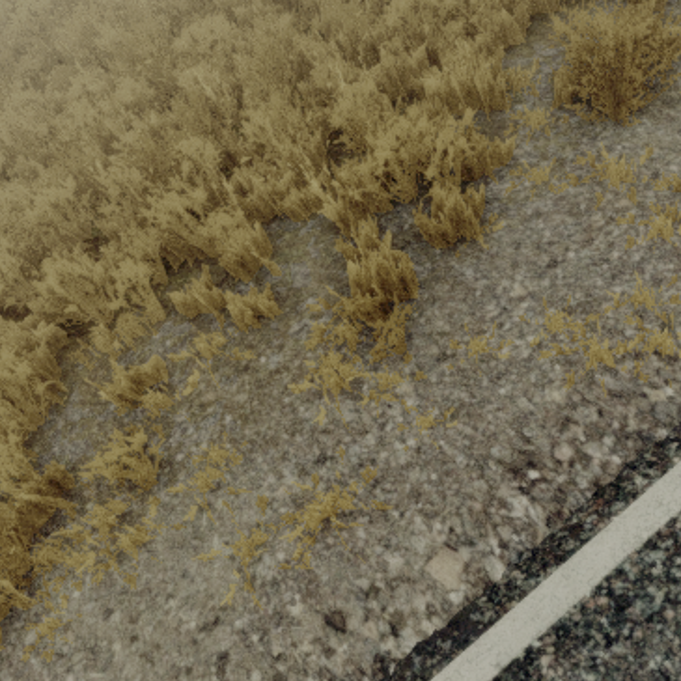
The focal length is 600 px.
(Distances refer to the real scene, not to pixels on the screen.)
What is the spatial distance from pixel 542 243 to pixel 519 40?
2695 millimetres

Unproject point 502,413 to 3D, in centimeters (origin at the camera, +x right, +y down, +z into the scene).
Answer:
(96, 44, 343)

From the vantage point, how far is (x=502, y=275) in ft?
13.3

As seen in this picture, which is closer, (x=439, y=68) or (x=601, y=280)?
(x=601, y=280)

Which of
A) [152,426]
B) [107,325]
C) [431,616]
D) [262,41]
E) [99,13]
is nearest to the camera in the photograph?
[431,616]

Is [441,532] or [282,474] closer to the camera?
[441,532]

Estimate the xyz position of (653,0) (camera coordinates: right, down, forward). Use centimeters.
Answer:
(244, -261, 470)

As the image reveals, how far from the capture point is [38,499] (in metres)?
3.82

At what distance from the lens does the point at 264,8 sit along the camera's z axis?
24.5 feet

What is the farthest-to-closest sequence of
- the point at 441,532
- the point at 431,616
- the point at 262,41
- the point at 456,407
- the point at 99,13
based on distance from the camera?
the point at 99,13
the point at 262,41
the point at 456,407
the point at 441,532
the point at 431,616

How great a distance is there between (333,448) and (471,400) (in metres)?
0.90

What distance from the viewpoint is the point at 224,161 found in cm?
605

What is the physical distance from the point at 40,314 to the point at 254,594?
352 cm

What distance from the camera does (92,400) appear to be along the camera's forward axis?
4.61 m

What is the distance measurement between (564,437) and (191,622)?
7.65 feet

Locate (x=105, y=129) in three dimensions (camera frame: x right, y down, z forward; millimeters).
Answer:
(-2502, -2239, 6802)

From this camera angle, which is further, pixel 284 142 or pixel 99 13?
pixel 99 13

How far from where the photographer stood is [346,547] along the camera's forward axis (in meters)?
3.26

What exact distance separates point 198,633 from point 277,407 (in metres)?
1.44

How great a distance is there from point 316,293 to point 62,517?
7.62ft

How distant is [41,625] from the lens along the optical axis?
11.3 feet

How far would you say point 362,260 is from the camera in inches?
156

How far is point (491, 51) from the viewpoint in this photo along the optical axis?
19.1 feet
